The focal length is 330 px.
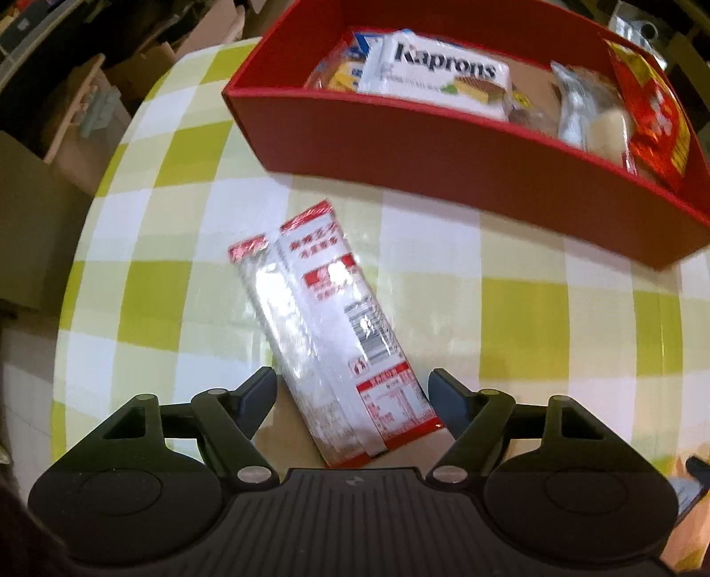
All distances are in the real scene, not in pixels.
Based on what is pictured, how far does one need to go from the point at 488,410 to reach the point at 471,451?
24 mm

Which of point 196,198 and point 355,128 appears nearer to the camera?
point 355,128

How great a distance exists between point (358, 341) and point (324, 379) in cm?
2.4

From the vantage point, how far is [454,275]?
0.550ft

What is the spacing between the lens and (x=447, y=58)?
0.415 feet

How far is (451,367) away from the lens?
0.517ft

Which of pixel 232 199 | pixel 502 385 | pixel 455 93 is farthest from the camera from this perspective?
pixel 232 199

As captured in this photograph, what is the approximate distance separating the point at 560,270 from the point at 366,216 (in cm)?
11.6

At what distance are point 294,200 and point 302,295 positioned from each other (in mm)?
60

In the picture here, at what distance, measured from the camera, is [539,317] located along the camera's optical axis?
159 mm

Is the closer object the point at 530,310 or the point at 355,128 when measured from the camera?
the point at 355,128

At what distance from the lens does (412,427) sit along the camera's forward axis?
5.79 inches

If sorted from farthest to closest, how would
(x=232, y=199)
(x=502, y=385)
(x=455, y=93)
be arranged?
1. (x=232, y=199)
2. (x=502, y=385)
3. (x=455, y=93)

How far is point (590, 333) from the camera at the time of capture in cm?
15.4

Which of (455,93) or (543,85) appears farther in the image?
(543,85)

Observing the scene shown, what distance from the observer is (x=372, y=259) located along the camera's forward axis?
173 mm

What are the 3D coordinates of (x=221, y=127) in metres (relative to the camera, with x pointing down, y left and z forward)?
(-0.126, 0.097, 0.205)

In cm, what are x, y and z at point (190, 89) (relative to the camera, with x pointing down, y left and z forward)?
(-18.6, 14.4, 22.2)

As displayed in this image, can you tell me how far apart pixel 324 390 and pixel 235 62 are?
0.280 metres

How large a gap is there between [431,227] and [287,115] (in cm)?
9.5

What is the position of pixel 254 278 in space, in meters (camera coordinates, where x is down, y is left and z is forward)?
(-0.011, 0.052, 0.167)

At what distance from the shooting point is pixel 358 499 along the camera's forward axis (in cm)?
5.3

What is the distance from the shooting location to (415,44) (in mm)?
126
